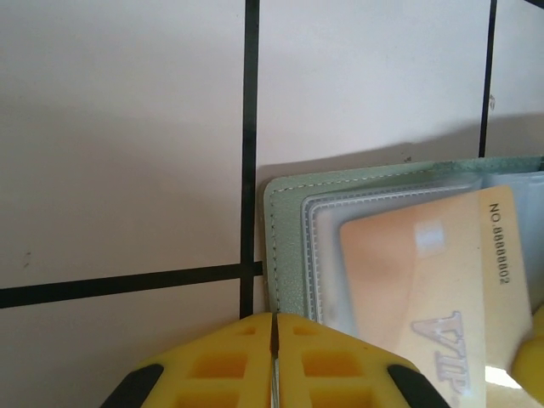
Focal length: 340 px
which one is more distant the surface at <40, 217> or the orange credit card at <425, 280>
orange credit card at <425, 280>
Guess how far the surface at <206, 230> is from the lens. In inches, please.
3.3
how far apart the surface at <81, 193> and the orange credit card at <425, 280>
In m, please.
0.099
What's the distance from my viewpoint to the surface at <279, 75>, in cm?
8.9
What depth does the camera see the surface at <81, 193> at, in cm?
7.0
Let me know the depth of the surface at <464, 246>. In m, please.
0.110
